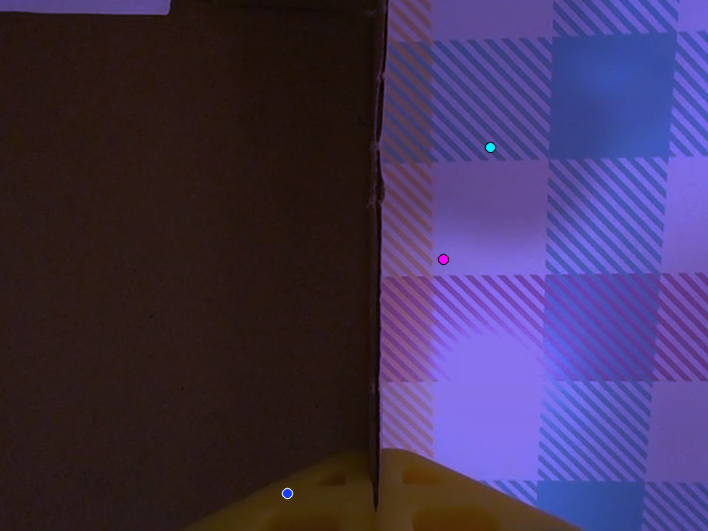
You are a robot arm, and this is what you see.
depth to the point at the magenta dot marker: 417mm
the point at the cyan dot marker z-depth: 401mm
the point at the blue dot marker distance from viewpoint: 75mm
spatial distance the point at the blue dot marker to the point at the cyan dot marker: 366mm
